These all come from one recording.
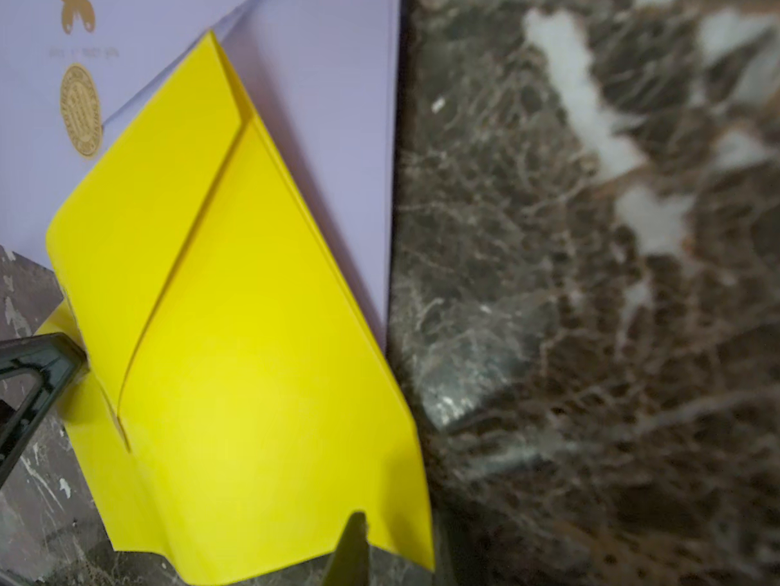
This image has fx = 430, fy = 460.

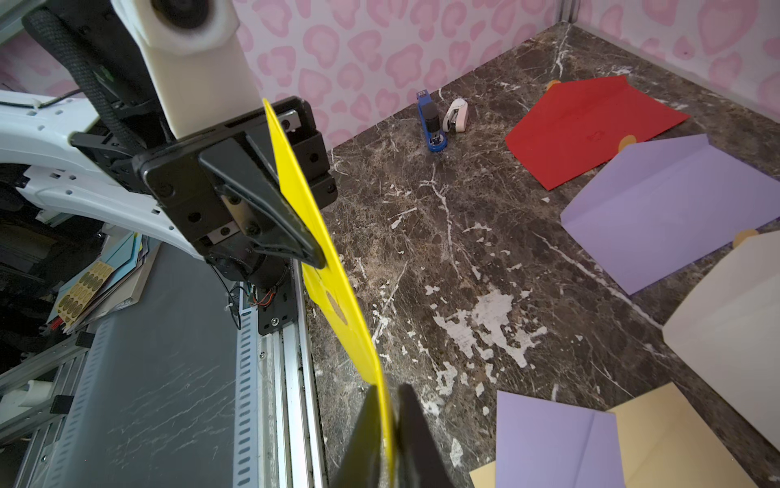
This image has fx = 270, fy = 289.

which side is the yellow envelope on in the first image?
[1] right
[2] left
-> 2
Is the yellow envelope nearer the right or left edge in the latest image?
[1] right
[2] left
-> 1
